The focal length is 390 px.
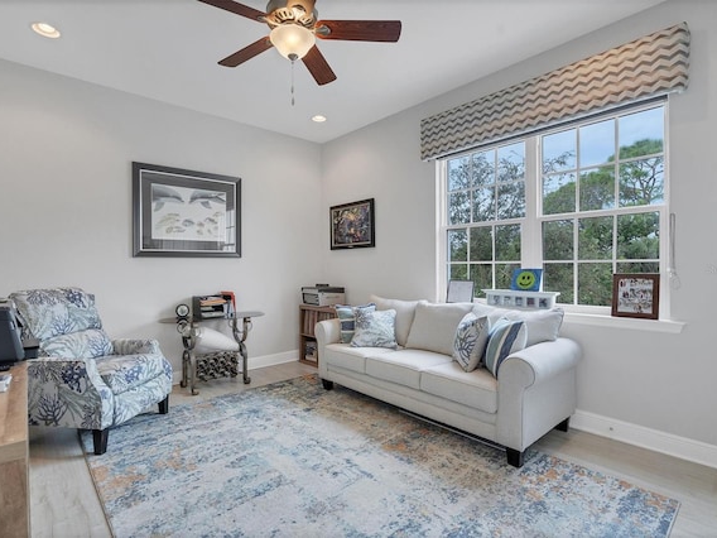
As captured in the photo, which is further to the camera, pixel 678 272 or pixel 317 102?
pixel 317 102

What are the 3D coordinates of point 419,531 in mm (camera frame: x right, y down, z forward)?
(272, 1173, 1743)

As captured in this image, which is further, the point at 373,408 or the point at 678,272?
the point at 373,408

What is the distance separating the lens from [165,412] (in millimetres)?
3033

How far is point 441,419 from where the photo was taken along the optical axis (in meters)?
2.64

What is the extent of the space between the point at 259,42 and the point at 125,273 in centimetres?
251

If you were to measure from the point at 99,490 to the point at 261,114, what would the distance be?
11.7 ft

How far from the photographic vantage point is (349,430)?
109 inches

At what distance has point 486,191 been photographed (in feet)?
11.6

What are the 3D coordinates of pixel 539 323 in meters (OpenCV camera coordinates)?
(1.26, 0.38, 2.74)

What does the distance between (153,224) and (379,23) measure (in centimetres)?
286

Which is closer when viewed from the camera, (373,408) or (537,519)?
(537,519)

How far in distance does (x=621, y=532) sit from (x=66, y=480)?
9.22ft

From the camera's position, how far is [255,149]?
4.50m

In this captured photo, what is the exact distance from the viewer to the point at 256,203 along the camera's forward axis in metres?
4.51

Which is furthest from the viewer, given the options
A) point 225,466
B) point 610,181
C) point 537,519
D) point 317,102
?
point 317,102

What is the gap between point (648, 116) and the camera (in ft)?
8.73

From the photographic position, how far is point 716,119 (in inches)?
92.2

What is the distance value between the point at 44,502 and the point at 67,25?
292 centimetres

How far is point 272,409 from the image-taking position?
3.17 meters

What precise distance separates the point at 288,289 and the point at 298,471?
2796 mm

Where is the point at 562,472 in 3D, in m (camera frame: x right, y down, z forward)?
(1.15, 1.16, 2.24)

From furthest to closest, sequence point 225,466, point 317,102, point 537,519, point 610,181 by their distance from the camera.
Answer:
point 317,102 → point 610,181 → point 225,466 → point 537,519
